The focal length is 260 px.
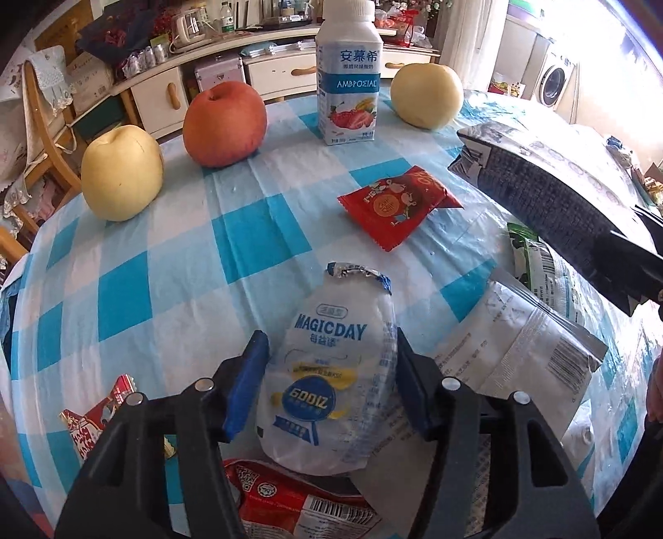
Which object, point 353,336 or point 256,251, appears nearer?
point 353,336

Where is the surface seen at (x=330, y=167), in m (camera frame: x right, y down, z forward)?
(0.002, -0.083, 0.192)

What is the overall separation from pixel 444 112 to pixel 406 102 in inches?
1.63

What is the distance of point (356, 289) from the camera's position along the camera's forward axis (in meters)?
0.111

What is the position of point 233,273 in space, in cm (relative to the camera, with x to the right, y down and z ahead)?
(-5.6, 0.2, 14.5)

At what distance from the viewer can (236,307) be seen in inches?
5.28

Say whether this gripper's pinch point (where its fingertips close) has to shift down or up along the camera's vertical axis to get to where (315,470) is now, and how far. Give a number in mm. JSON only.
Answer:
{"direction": "down", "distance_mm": 40}

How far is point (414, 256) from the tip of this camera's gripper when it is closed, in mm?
72

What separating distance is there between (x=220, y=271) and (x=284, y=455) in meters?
0.109

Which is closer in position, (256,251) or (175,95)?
(256,251)

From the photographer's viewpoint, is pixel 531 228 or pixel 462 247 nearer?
pixel 531 228

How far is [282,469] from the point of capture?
3.55 inches

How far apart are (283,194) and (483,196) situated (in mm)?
167

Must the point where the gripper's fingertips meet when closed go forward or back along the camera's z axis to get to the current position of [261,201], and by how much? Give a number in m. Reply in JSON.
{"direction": "forward", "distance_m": 0.043}

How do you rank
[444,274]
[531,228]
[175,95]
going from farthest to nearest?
[175,95] → [444,274] → [531,228]

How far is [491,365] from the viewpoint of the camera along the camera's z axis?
89 mm

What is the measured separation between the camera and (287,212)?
16.8cm

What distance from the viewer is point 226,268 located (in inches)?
5.74

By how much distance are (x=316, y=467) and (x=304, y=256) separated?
113mm

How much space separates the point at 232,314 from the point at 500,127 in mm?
190

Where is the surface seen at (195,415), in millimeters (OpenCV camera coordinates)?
(-38, 41, 57)

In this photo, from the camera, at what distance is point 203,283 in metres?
0.141

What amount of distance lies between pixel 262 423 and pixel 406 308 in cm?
9.4

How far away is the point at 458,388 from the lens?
68 millimetres

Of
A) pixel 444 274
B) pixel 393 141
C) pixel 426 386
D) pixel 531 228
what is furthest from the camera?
pixel 393 141

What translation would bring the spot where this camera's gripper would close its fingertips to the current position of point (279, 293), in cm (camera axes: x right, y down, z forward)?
(-2.6, -2.2, 0.8)

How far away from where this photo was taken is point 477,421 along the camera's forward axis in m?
0.054
